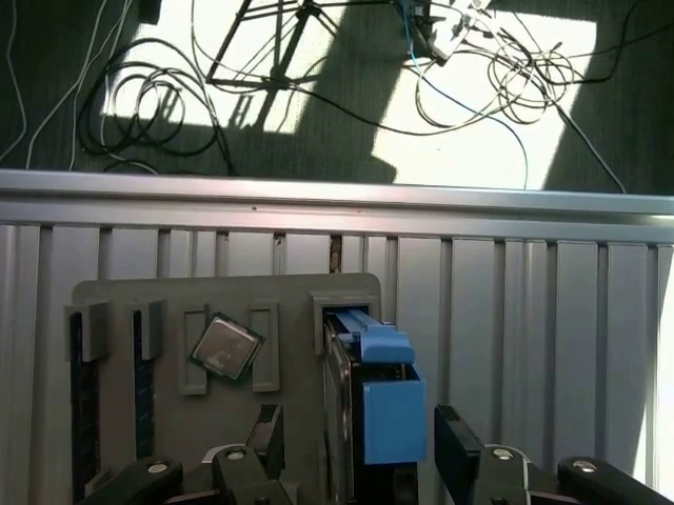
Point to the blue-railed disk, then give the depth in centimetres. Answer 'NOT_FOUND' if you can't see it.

(379, 348), 13 centimeters

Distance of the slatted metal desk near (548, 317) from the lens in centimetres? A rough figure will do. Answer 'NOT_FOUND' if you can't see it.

That's 31 centimeters.

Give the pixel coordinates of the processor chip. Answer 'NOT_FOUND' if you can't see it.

(223, 345)

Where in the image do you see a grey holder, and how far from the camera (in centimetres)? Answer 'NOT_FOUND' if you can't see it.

(306, 289), 29 centimeters

